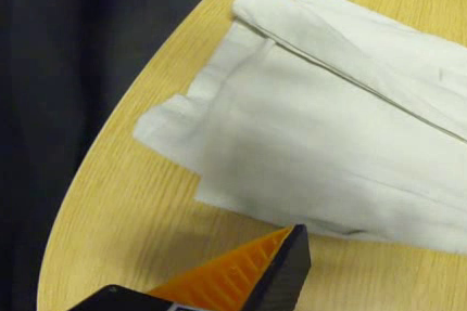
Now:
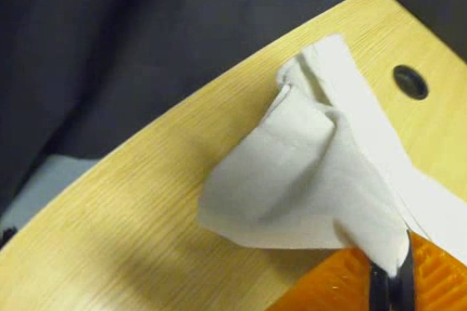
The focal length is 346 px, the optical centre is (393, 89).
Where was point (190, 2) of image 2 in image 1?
out of view
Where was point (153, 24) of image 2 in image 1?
[125, 8]
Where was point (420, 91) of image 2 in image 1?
out of view
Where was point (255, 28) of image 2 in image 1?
out of view
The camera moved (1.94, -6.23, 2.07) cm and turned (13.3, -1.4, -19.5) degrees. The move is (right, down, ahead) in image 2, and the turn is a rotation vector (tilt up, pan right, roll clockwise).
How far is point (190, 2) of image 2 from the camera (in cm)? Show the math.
Match in image 1: out of view, so can't triangulate
Depth by eye ≈ 43.0 cm
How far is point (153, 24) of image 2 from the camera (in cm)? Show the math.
Match in image 1: (125, 8)
Lens distortion: too large to triangulate
Depth by eye ≈ 45.0 cm
